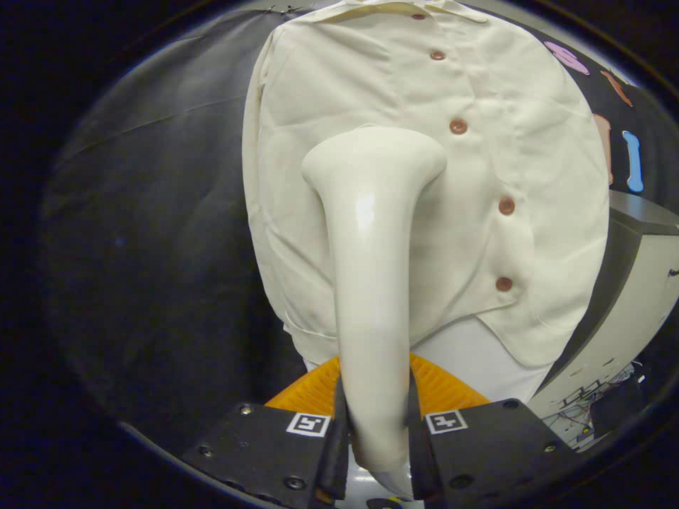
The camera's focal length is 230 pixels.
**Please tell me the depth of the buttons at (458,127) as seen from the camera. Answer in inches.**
approx. 5.6 in

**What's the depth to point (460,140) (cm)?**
approx. 14.7 cm

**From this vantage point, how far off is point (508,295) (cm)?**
approx. 16.9 cm

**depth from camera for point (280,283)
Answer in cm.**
approx. 27.0 cm

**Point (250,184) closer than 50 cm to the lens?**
yes

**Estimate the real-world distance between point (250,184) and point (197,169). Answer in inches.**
approx. 6.3 in

